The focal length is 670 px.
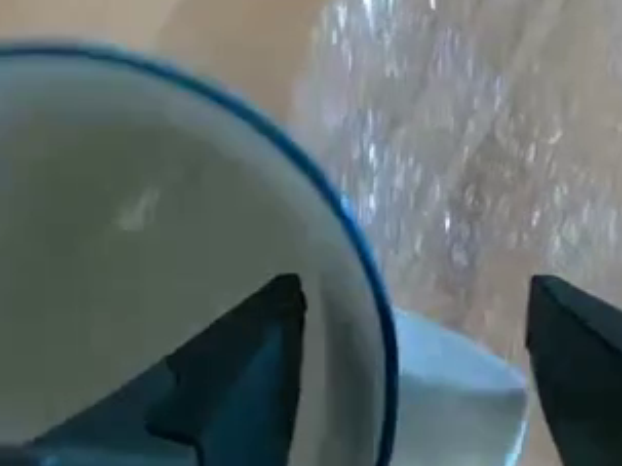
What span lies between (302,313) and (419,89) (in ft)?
0.27

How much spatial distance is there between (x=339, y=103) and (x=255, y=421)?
9.9 centimetres

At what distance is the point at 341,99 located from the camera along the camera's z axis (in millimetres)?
160

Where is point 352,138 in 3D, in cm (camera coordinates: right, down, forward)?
(1.0, -2.3, 16.2)

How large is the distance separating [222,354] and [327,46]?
101 mm

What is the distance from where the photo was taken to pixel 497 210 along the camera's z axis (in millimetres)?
167

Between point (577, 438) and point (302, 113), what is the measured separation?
10.0 cm

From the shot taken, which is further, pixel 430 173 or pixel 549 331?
pixel 430 173

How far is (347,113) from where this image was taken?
0.527ft

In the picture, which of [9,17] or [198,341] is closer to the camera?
[198,341]

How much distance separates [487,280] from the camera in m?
0.17

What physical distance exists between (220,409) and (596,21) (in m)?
0.15

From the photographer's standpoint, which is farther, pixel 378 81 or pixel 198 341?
pixel 378 81

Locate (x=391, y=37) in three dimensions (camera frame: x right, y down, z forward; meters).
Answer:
(0.020, -0.048, 0.160)

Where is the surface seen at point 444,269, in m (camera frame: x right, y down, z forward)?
(0.034, 0.009, 0.167)

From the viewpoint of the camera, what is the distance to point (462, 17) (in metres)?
0.16

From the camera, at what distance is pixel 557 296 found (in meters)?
0.09

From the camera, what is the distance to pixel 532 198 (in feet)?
0.55

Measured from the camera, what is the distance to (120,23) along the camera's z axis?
0.504 ft

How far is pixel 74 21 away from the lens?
0.501 ft
